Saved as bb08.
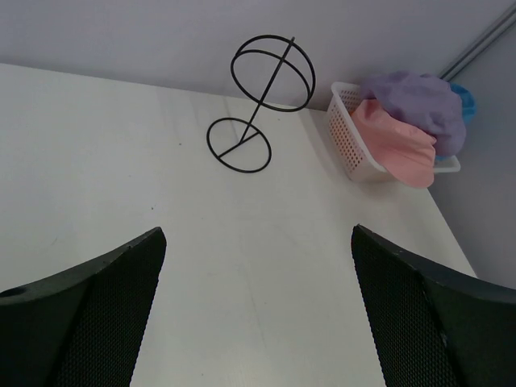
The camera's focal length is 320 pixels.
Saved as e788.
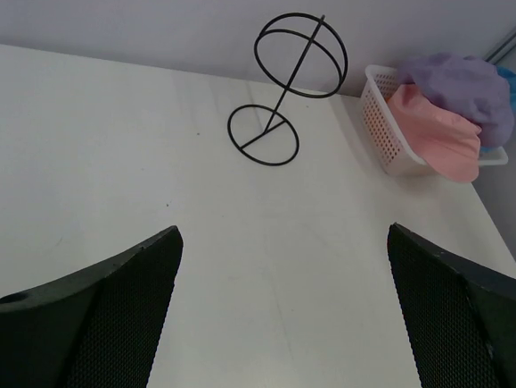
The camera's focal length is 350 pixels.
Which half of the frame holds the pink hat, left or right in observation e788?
right
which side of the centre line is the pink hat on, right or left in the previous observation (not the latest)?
right
